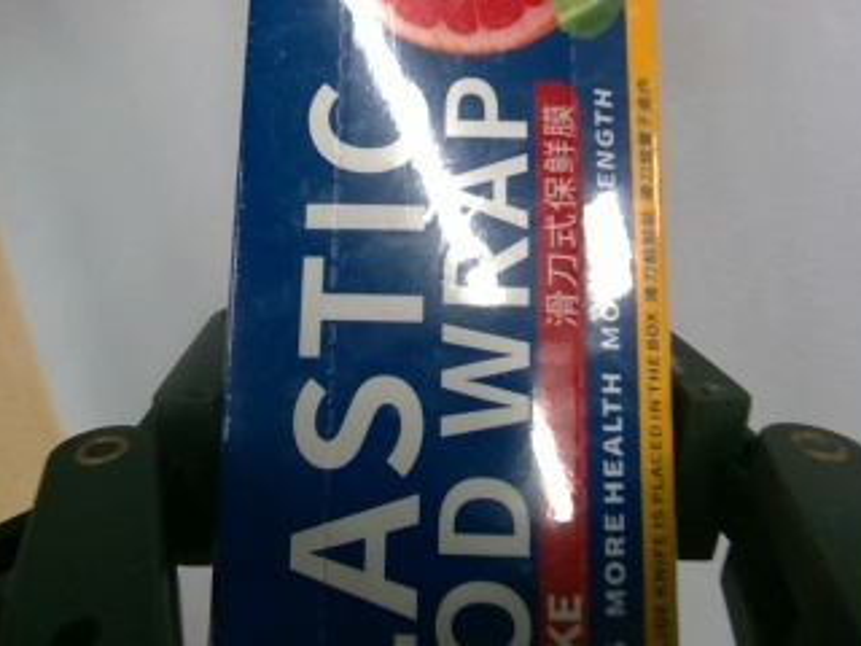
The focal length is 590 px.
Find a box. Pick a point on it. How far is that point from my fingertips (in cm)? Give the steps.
Where the fingertips would meet: at (438, 356), depth: about 11.2 cm
Box: at (445, 512), depth: about 6.8 cm
Forward = object depth - fingertip depth = 6.8 - 11.2 = -4.4 cm
Right of the fingertips: about -0.3 cm
Down from the fingertips: about 1.6 cm
Total distance = sqrt(forward^2 + right^2 + down^2) = sqrt((-4.4)^2 + (-0.3)^2 + 1.6^2) = 4.7 cm
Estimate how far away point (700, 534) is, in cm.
7.7
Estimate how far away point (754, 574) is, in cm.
6.6
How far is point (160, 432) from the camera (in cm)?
7.4
